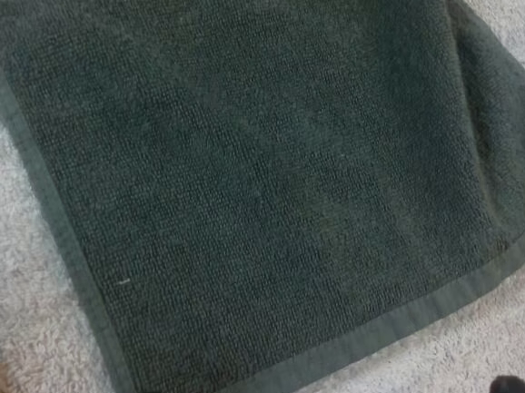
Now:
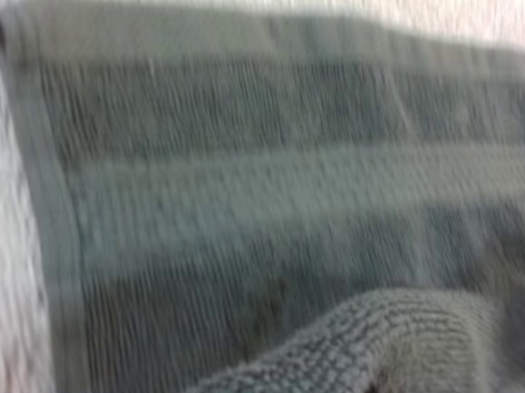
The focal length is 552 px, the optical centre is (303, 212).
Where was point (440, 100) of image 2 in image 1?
out of view
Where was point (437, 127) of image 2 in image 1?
out of view
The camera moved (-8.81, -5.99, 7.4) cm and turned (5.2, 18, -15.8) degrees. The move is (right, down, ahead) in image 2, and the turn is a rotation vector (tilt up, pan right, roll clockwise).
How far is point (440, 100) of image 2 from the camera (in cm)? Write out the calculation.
Same point in image 1: out of view, so can't triangulate
Depth by eye ~ 16.3 cm
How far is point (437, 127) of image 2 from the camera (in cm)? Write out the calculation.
Same point in image 1: out of view, so can't triangulate
Depth by eye ~ 16.0 cm
